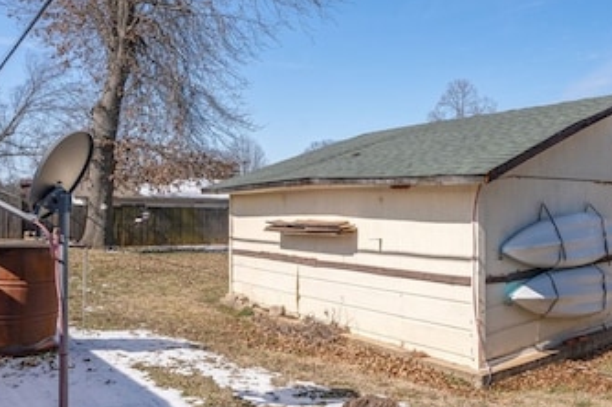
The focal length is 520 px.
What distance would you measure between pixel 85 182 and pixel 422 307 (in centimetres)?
1631

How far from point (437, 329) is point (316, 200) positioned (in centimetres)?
324

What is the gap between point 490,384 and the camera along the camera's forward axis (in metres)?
5.99

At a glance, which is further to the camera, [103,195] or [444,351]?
[103,195]

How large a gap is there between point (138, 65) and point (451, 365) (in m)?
15.9

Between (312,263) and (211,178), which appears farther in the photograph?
(211,178)

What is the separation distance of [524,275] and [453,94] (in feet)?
129

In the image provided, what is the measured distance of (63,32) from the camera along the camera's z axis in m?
17.9

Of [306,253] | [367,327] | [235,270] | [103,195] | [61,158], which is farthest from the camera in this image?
[103,195]

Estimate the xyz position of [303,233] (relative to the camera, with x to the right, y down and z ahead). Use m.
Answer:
(0.03, 0.52, 9.07)

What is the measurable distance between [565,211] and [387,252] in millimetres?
2721

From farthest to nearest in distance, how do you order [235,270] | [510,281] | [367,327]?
[235,270] > [367,327] > [510,281]

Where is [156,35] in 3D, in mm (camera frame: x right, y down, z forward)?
(-4616, -5443, 18434)

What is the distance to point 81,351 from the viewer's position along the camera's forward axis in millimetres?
7285

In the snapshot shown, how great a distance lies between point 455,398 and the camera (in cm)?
553

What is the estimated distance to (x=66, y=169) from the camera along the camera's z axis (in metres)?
5.16

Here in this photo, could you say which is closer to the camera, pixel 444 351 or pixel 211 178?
pixel 444 351

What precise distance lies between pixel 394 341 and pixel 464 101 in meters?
38.9

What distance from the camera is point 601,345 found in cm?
744

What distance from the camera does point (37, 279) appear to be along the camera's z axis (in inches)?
270

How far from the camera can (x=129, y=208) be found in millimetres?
24244

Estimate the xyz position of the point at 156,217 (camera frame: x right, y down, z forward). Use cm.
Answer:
(-617, 62, 2464)

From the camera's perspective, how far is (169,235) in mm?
24888
